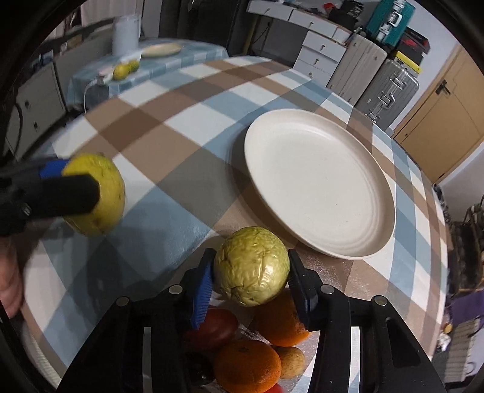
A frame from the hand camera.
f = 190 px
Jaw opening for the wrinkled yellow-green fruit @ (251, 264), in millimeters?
Just about 40 mm.

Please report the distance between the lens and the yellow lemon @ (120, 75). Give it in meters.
The yellow lemon @ (120, 75) sits about 0.356 m away.

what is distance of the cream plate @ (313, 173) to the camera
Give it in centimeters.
It's roughly 20.3 cm from the lens.

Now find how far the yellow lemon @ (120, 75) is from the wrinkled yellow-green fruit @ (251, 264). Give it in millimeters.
The distance is about 663 mm.

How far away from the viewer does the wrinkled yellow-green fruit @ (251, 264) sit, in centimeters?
Its depth is about 8.9 cm.

